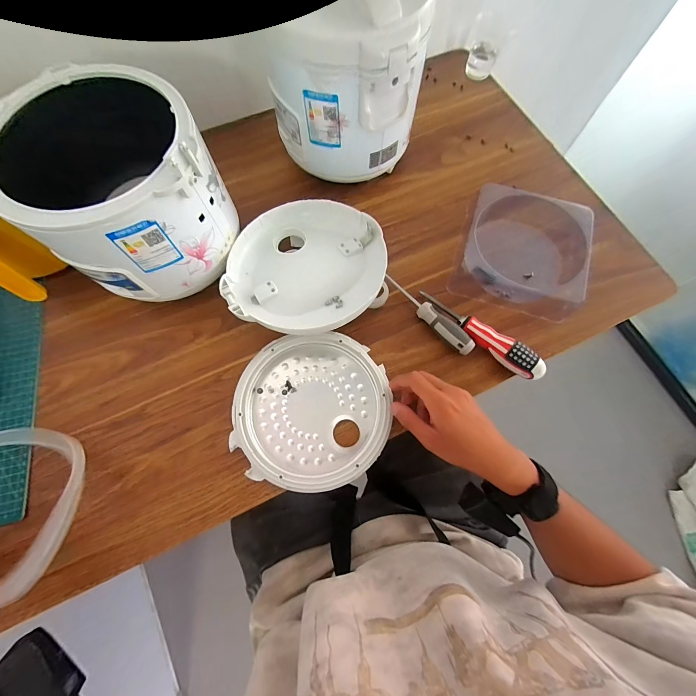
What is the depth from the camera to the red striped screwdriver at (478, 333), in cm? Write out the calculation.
Edges: (422, 291), (539, 379)
Physical span across the line of sight ≈ 19.6 cm
Span in the image = √((539 - 422)² + (379 - 291)²) = 146 px
Focal length ≈ 300 px
Distance = focal length · physical span / span in the image = 300 · 19.6 / 146 = 40.3 cm
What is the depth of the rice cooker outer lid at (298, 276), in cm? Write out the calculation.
Edges: (219, 289), (388, 289)
Physical span across the line of sight ≈ 23.6 cm
Span in the image = 388 - 219 = 169 px
Distance = focal length · physical span / span in the image = 300 · 23.6 / 169 = 41.9 cm
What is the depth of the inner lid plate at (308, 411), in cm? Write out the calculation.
Edges: (231, 412), (391, 412)
Physical span across the line of sight ≈ 20.4 cm
Span in the image = 391 - 231 = 160 px
Distance = focal length · physical span / span in the image = 300 · 20.4 / 160 = 38.2 cm
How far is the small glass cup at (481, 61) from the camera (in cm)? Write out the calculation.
Edges: (481, 41), (481, 81)
Physical span across the line of sight ≈ 7.6 cm
Span in the image = 81 - 41 = 40 px
Distance = focal length · physical span / span in the image = 300 · 7.6 / 40 = 57.0 cm
